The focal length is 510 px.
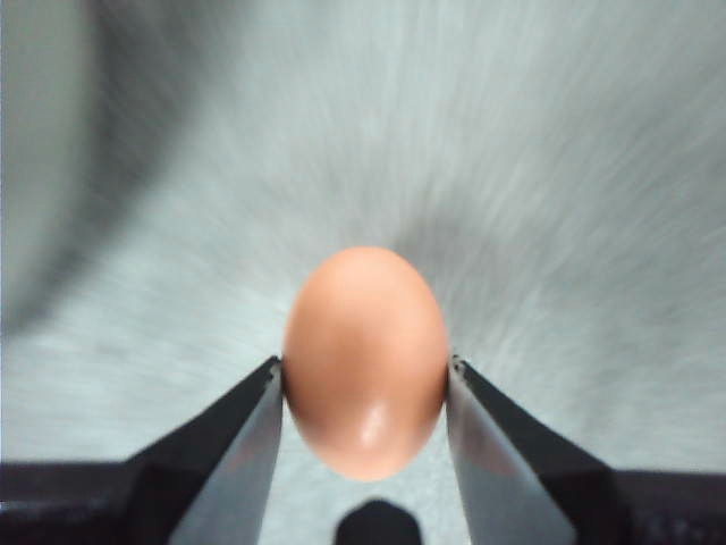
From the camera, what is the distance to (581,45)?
188mm

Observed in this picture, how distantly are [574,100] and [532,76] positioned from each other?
18 mm

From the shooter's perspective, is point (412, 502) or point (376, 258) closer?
point (376, 258)

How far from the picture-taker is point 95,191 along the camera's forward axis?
20.0 centimetres

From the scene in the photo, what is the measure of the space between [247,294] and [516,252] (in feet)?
0.333

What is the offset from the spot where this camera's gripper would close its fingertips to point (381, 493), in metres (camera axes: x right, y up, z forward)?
(0.004, -0.055, 0.053)

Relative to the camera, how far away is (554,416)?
183 millimetres

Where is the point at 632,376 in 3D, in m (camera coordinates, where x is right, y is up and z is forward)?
(0.092, -0.037, 0.182)

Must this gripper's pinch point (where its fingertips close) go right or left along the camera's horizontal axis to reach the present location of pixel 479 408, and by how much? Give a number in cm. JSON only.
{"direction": "right", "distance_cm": 2.2}

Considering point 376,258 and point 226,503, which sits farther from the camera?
point 376,258

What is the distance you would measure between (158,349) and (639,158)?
192 millimetres

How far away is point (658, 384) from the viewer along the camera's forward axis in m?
0.181

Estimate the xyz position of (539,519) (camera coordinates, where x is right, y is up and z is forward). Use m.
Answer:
(0.026, -0.039, 0.080)

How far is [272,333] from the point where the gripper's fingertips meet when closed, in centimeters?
7.0

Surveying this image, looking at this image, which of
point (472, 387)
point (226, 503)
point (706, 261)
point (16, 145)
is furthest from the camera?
point (706, 261)

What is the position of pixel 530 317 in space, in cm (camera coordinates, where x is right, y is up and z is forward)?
(5.7, -1.7, 18.6)

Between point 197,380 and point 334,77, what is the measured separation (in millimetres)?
126

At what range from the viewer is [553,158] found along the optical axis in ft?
0.616

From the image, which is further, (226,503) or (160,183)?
(160,183)

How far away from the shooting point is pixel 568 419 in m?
0.183

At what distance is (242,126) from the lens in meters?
0.197

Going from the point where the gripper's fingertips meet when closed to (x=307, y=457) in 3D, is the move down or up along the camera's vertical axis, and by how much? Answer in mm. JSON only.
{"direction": "down", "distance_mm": 43}

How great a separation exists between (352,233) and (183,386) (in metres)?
0.087

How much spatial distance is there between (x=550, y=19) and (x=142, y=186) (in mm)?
166

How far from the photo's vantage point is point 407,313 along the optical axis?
0.388ft

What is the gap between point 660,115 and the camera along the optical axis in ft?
0.608

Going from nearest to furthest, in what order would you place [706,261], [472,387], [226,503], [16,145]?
[226,503], [472,387], [16,145], [706,261]
